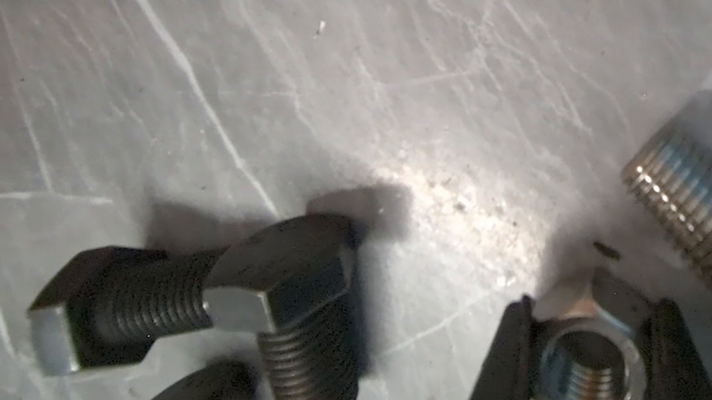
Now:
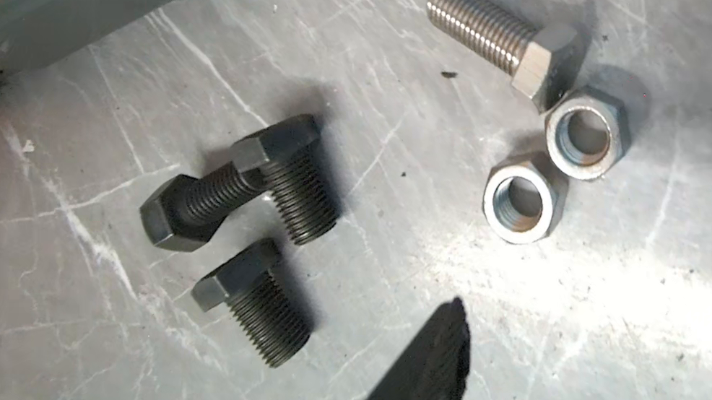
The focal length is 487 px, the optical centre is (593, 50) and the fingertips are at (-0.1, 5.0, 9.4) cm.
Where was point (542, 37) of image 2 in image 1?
out of view
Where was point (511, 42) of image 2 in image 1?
out of view
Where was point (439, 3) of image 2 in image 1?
[661, 177]
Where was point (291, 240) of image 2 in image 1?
out of view
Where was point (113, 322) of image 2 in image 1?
out of view
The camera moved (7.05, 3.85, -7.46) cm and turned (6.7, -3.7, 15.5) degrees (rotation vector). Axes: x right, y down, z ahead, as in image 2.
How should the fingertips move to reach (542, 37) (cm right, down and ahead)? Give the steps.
In image 1: out of view, so can't triangulate
Depth by eye: about 13.9 cm
Right of the camera = (x - centre x) * depth / focal length = (542 - 593) * 13.9 / 487 = -1.5 cm
Down from the camera = (y - centre y) * depth / focal length = (37 - 50) * 13.9 / 487 = -0.4 cm
Offset = (right, down, depth) - fingertips = (-1.5, -0.4, 13.9) - (-0.1, 5.0, 9.4) = (-1.4, -5.4, 4.5) cm
Between the fingers? no
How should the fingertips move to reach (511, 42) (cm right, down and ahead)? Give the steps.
In image 1: out of view, so can't triangulate
Depth by eye: about 14.5 cm
Right of the camera = (x - centre x) * depth / focal length = (511 - 593) * 14.5 / 487 = -2.4 cm
Down from the camera = (y - centre y) * depth / focal length = (42 - 50) * 14.5 / 487 = -0.2 cm
Offset = (right, down, depth) - fingertips = (-2.4, -0.2, 14.5) - (-0.1, 5.0, 9.4) = (-2.3, -5.2, 5.1) cm
Between the fingers? no
